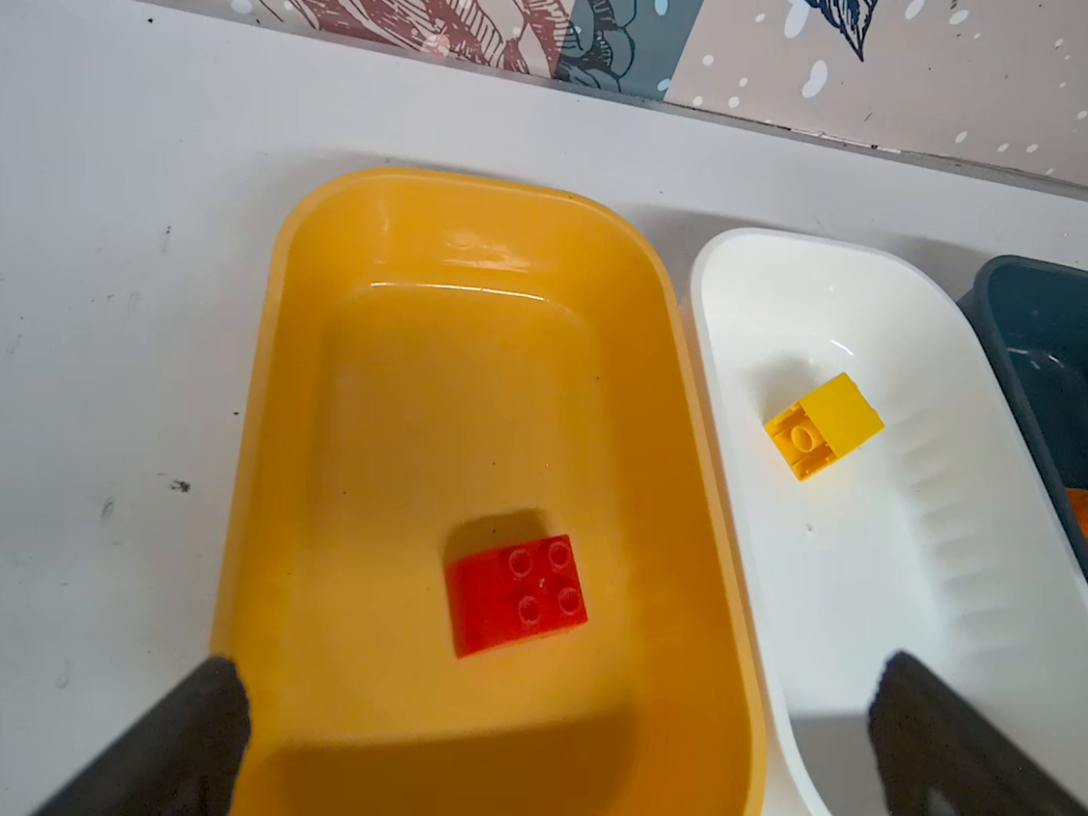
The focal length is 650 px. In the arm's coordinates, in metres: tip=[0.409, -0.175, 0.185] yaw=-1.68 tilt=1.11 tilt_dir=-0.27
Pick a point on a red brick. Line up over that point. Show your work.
Red brick: at (515, 595)
Going straight down, the gripper lands at: (405, 751)
Gap right in the image ≈ 0.031 m
Gap up in the image ≈ 0.046 m
Image right, in the arm's axes = (cos(yaw), sin(yaw)) = (cos(-1.68), sin(-1.68)) = (-0.109, -0.994)
Image up, in the arm's axes = (-sin(yaw), cos(yaw)) = (0.994, -0.109)
Move = gap right × image right + gap up × image up = 0.031 × (-0.109, -0.994) + 0.046 × (0.994, -0.109) = (0.042, -0.036) m
Target = tip + move = (0.409, -0.175) + (0.042, -0.036) = (0.451, -0.211) m
Length of the move = √(0.042² + (-0.036)²) = 0.055 m
Lined up already (within 0.02 m)? 0.055 ≥ 0.02, so no
